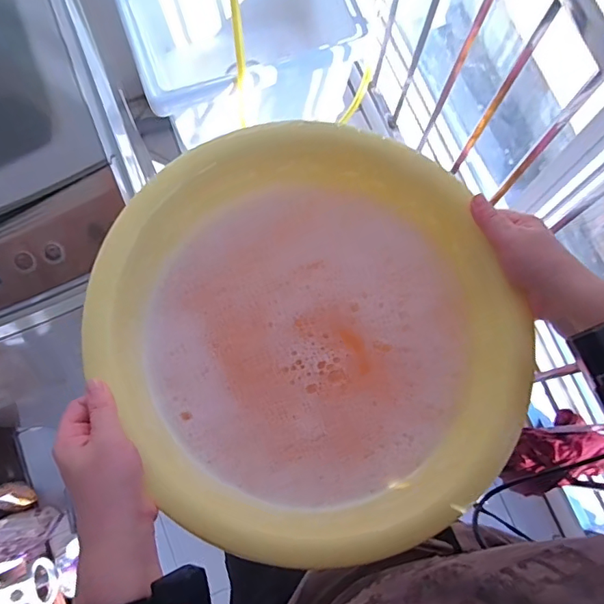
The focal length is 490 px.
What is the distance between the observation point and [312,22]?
1.455 meters

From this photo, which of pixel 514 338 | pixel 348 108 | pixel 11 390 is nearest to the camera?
pixel 514 338

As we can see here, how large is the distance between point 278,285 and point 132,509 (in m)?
0.247

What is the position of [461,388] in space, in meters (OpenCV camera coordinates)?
(0.153, 0.086, 0.468)

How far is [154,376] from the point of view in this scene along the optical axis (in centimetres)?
46.0

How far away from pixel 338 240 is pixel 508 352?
19.2 centimetres

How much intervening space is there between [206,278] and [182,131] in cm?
88.5

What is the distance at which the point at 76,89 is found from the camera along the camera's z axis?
564 millimetres

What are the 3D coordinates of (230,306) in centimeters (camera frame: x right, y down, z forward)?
(-7.1, 0.8, 49.2)

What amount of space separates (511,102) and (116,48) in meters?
1.188

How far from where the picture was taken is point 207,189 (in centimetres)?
48.4

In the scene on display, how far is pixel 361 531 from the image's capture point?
0.389 m

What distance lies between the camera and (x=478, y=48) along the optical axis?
1627 mm

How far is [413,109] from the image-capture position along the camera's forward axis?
147.7 centimetres

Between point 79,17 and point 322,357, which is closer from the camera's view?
point 322,357

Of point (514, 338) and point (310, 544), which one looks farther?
point (514, 338)

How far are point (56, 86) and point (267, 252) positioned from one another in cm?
30.4

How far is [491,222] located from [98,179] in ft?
1.372

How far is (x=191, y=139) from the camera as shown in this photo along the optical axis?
1.278 metres

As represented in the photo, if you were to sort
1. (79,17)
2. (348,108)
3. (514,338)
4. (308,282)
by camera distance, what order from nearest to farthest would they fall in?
(514,338), (308,282), (79,17), (348,108)

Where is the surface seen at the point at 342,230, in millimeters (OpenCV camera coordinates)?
(39, -67, 490)

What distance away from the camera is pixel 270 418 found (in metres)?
0.466
